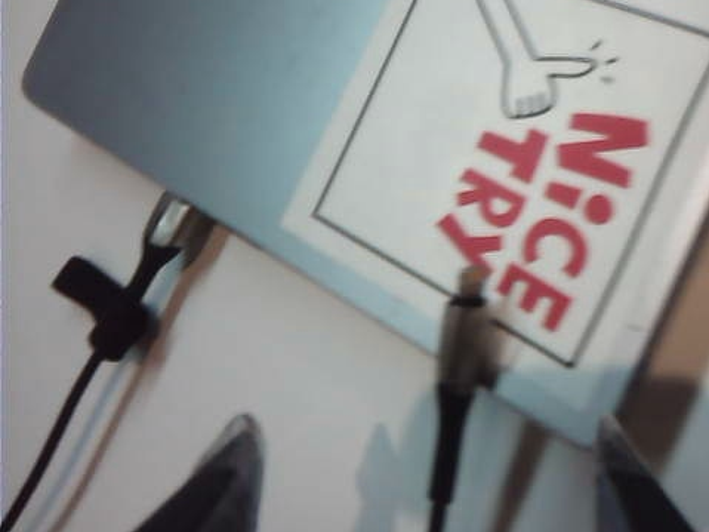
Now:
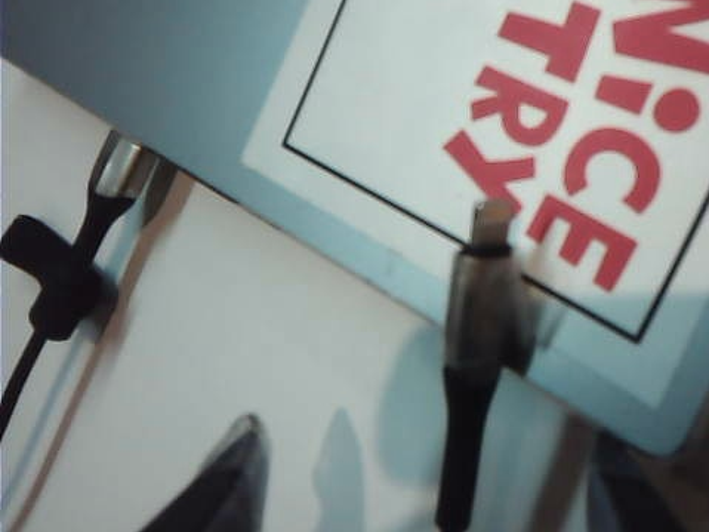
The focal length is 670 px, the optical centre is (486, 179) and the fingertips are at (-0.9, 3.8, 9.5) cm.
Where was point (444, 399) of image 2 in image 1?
[437, 407]
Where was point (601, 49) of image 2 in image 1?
[548, 163]
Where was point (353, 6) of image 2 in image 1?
[370, 116]
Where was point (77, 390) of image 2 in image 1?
[122, 402]
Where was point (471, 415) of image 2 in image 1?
[455, 417]
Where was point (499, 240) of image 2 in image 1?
[476, 294]
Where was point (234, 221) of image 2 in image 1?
[266, 270]
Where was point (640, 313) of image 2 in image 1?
[573, 347]
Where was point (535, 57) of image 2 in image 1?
[503, 164]
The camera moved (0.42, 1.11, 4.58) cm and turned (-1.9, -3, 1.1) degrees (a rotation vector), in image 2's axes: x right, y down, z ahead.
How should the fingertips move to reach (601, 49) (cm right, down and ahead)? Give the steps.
Match in image 1: (548, 163)
Lens distortion: small
Without the rotation = (548, 163) rotated by (1.9, 3, -1.1) degrees = (583, 139)
Parallax in y = 139 - 49 = 90 px
Pixels from centre = 139 - 179 = -40 px
Depth = (focal length * move down - pixels from centre * move ahead) / parallax = (670 * 1.11 - (-40) * 4.58) / 90 = (743.7 - (-183.2)) / 90 = 926.9 / 90 = 10.3 cm
Right of the camera = (x - centre x) * depth / focal length = (601 - 486) * 10.3 / 670 = 1.8 cm
Down from the camera = (y - centre y) * depth / focal length = (49 - 179) * 10.3 / 670 = -2.0 cm
From the fingertips = (right, down, depth) - fingertips = (1.8, -2.0, 10.3) - (-0.9, 3.8, 9.5) = (2.7, -5.8, 0.8) cm
Between the fingers? no
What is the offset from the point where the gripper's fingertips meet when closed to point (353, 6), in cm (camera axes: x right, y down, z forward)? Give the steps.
Match in image 1: (370, 116)
Lens distortion: small
Without the rotation = (370, 116) rotated by (1.9, 3, -1.1) degrees = (404, 96)
Parallax in y = 96 - 6 = 90 px
Pixels from centre = 96 - 179 = -83 px
Depth = (focal length * move down - pixels from centre * move ahead) / parallax = (670 * 1.11 - (-83) * 4.58) / 90 = (743.7 - (-380.14)) / 90 = 1123.84 / 90 = 12.5 cm
Right of the camera = (x - centre x) * depth / focal length = (353 - 486) * 12.5 / 670 = -2.5 cm
Down from the camera = (y - centre y) * depth / focal length = (6 - 179) * 12.5 / 670 = -3.2 cm
From the fingertips = (right, down, depth) - fingertips = (-2.5, -3.2, 12.5) - (-0.9, 3.8, 9.5) = (-1.6, -7.0, 3.0) cm
Between the fingers? no
